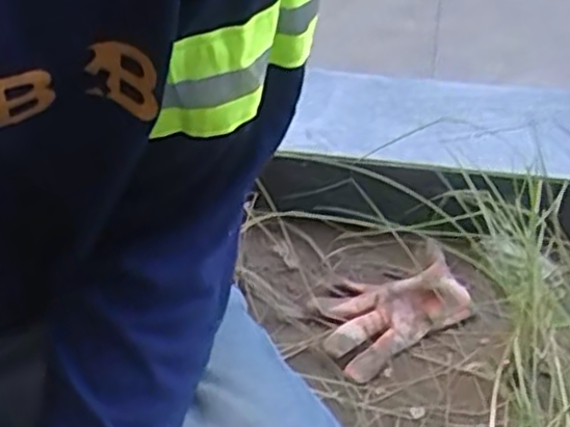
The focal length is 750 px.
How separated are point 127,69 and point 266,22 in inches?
2.23

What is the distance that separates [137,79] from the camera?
274mm

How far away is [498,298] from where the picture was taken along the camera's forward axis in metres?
0.791

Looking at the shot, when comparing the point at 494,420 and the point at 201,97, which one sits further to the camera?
the point at 494,420

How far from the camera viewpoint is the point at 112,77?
28.0 cm

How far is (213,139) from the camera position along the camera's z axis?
32.2cm

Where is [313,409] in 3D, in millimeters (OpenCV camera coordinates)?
(17, 116, 446)

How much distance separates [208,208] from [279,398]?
5.17 inches

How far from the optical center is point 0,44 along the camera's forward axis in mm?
239

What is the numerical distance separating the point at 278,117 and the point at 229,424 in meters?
0.171

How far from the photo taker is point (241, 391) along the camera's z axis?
421mm

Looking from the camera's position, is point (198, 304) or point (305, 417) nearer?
point (198, 304)

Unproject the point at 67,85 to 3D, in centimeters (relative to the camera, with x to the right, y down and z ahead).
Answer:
(-8.0, -4.7, 27.4)

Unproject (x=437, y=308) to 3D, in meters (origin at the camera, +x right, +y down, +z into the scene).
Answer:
(0.159, 0.099, 0.785)

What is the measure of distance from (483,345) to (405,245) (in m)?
0.140

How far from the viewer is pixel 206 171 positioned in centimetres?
33.8

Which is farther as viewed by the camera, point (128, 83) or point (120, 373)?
point (120, 373)

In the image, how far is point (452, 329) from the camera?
2.595 ft

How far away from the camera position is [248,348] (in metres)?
0.458

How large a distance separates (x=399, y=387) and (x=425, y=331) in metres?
0.066

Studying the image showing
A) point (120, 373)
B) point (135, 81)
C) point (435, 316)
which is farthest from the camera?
point (435, 316)

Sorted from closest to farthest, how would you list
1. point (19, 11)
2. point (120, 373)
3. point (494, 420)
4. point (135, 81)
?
1. point (19, 11)
2. point (135, 81)
3. point (120, 373)
4. point (494, 420)

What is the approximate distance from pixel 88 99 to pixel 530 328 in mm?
548
